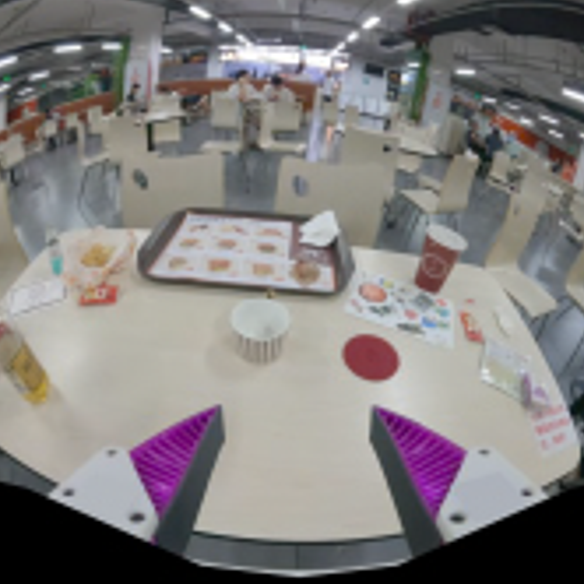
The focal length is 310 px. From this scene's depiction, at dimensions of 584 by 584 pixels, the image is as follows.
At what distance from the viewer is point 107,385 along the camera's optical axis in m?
0.355

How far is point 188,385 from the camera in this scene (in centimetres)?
38.0

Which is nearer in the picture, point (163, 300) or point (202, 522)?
point (202, 522)

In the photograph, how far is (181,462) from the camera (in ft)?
0.307

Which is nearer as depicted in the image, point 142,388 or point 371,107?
point 142,388

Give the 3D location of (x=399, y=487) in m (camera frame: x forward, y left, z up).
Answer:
(0.088, -0.038, -0.070)

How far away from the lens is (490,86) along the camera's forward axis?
4.898m

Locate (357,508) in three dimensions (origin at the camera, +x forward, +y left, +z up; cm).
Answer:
(27.1, -7.0, -23.9)

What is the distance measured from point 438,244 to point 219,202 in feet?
2.114

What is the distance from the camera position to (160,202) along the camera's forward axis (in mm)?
873

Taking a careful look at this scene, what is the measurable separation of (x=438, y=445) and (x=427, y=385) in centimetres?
36.0

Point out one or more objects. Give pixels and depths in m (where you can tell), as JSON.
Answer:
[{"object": "small orange-and-white container", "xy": [93, 269], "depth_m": 0.486}, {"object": "tall yellow bottle", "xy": [22, 364]}, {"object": "small white ribbed cup", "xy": [258, 328]}, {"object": "dark red cylindrical can", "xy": [438, 265], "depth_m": 0.547}]

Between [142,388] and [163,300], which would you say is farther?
[163,300]

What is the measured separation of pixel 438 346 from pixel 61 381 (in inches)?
23.91

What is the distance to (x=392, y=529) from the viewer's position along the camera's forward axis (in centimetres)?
24.7

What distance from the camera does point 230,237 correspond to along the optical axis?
26.18 inches

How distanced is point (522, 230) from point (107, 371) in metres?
1.841

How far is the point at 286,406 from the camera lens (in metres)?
0.375
